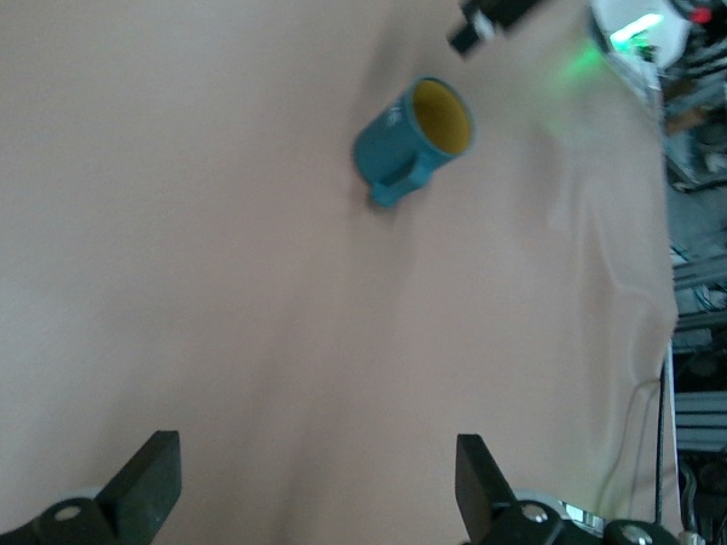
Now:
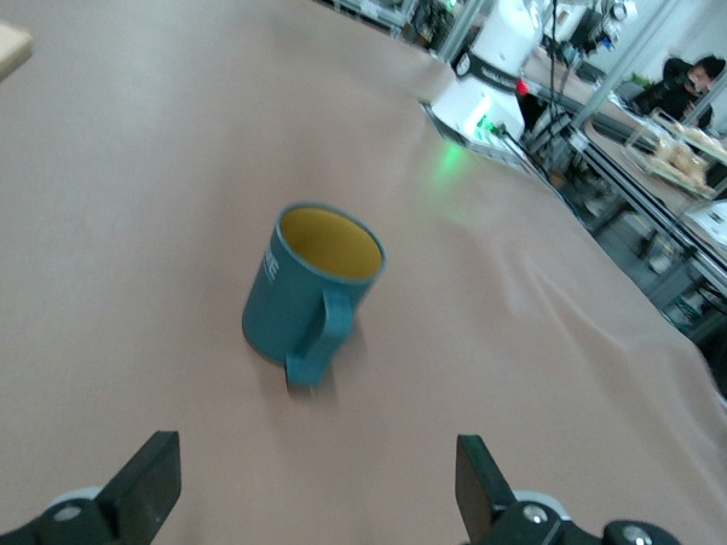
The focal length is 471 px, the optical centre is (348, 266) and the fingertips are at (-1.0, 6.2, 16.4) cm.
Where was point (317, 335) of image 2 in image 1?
[401, 177]
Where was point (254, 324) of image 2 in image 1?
[361, 149]
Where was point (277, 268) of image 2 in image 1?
[394, 120]
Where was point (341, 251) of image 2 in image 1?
[444, 127]
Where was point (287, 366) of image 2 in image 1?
[373, 186]
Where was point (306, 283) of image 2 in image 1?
[410, 139]
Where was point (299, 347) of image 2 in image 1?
[385, 179]
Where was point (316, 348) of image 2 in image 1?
[396, 185]
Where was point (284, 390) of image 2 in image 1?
[364, 201]
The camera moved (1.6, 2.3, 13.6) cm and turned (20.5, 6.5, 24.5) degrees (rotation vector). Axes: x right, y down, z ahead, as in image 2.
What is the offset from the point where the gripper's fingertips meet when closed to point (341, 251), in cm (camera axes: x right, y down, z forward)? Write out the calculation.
In image 1: (444, 127)
Lens distortion: small, but the shift is too small to rely on once the turn is undone
Estimated depth ~ 34.9 cm
Right of the camera = (x - centre x) * depth / focal length = (341 - 348) * 34.9 / 471 = -0.5 cm
Down from the camera = (y - centre y) * depth / focal length = (251 - 266) * 34.9 / 471 = -1.1 cm
Offset = (right, down, depth) - fingertips = (-0.5, -1.1, 34.9) - (-1.0, 6.2, 16.4) = (0.5, -7.3, 18.5) cm
Between the fingers? no
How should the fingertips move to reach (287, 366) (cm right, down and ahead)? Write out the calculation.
In image 1: (373, 186)
Lens distortion: small
Corrected for the turn = (373, 186) rotated by (-20.5, -6.5, -24.5) degrees = (321, 360)
Shift in x = 321 - 287 = 34 px
Pixels from centre = 321 - 348 = -27 px
Depth = (focal length * move right - pixels from centre * move ahead) / shift = (471 * 1.6 - (-27) * 13.6) / 34 = (753.6 - (-367.2)) / 34 = 1120.8 / 34 = 33.0 cm
Right of the camera = (x - centre x) * depth / focal length = (287 - 348) * 33.0 / 471 = -4.3 cm
Down from the camera = (y - centre y) * depth / focal length = (366 - 266) * 33.0 / 471 = 7.0 cm
Offset = (right, down, depth) - fingertips = (-4.3, 7.0, 33.0) - (-1.0, 6.2, 16.4) = (-3.3, 0.8, 16.6) cm
Between the fingers? no
